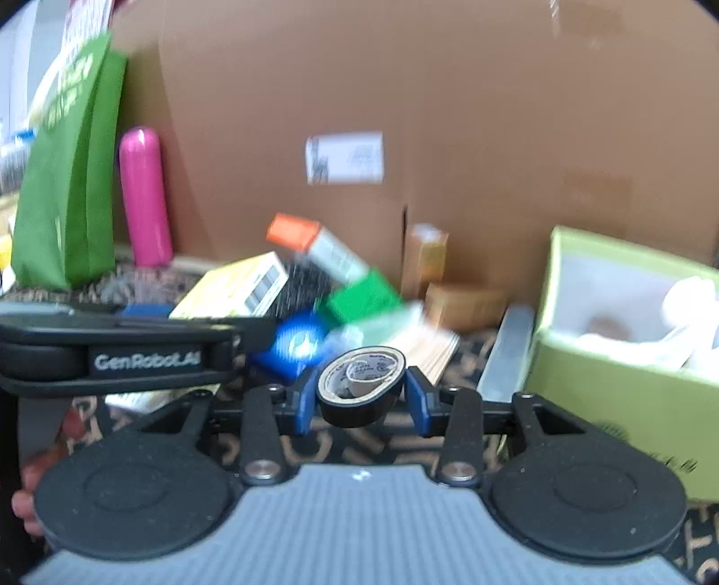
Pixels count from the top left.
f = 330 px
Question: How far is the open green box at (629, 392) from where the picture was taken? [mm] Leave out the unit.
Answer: 100

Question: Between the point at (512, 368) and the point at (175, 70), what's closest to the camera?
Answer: point at (512, 368)

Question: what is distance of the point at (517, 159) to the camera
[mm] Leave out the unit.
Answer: 234

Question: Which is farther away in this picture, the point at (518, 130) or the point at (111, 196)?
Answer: point at (111, 196)

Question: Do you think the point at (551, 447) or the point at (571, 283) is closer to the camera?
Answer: point at (551, 447)

